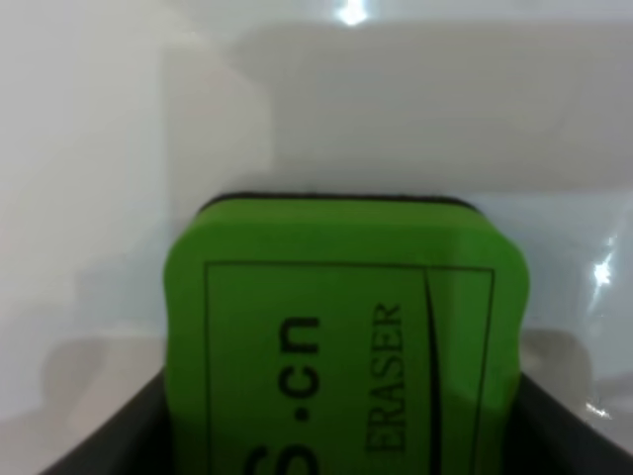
Question: Find the distance between the glossy board at x=396, y=118 and the camera. Answer in millimeters. No need to be exact. Leave out the unit.
Answer: 101

Question: In this photo, does pixel x=307, y=132 lie less than 50 mm from the point the shot was taken from? True or false?
Answer: False.

Question: Determine whether the eraser at x=346, y=337 or pixel x=123, y=268 is closer to the camera.
Answer: eraser at x=346, y=337

Question: distance from camera to pixel x=277, y=233? Answer in millimeters. No need to be exact. Leave out the unit.
Answer: 88

Question: How far back from the lens is pixel x=504, y=69? Answer in millimeters. No need to be exact. Leave out the unit.
Answer: 99

Question: I want to know how far pixel x=307, y=132 is from pixel x=392, y=303. Answer in millimeters. No need to be exact. Leave out the unit.
Answer: 33

